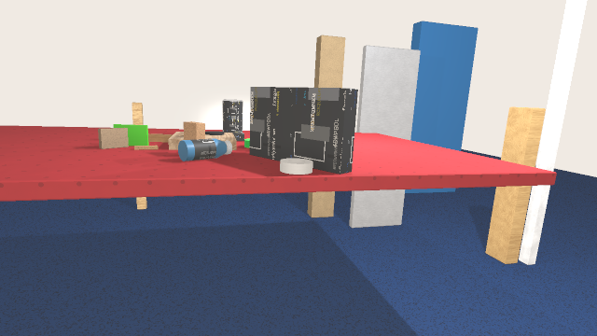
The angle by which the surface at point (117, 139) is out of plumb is 0 degrees.
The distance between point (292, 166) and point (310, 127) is 99 millimetres.
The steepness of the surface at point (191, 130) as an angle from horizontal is 90 degrees.
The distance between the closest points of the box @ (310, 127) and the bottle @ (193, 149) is 56 millimetres.
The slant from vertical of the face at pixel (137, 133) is 0 degrees.
